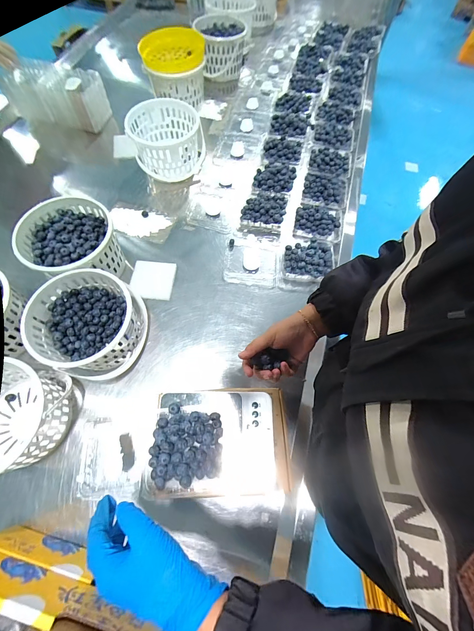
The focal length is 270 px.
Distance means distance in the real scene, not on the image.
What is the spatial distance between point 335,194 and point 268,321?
1.320 feet

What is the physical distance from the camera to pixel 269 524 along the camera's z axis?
437 mm

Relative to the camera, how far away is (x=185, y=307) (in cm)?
58.7

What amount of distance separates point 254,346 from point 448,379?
25.4 centimetres

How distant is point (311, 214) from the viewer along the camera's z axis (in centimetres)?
66.0

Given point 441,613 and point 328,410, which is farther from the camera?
point 328,410

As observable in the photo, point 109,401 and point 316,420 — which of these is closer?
point 316,420

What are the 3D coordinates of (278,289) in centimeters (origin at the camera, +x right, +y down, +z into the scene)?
(9.4, -5.8, 60.0)

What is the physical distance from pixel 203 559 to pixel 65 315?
477 mm

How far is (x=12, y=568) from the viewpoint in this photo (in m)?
0.327

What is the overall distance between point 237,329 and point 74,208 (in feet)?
1.451

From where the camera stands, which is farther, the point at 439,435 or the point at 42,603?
the point at 42,603

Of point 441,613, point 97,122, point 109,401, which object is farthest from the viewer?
point 97,122

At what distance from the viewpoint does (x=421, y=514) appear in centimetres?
14.9

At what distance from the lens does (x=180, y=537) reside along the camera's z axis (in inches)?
16.69

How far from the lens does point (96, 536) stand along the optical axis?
10.54 inches

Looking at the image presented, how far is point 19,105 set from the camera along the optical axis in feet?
2.818

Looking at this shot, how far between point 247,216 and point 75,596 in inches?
27.65

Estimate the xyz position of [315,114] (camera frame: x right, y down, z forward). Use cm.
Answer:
(25.0, -64.2, 84.8)

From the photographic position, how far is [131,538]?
0.845ft

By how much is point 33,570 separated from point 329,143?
1.090m

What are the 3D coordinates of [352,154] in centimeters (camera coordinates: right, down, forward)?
(34.6, -48.5, 79.9)

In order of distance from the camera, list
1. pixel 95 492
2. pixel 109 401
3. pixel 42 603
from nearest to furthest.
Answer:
pixel 42 603
pixel 95 492
pixel 109 401
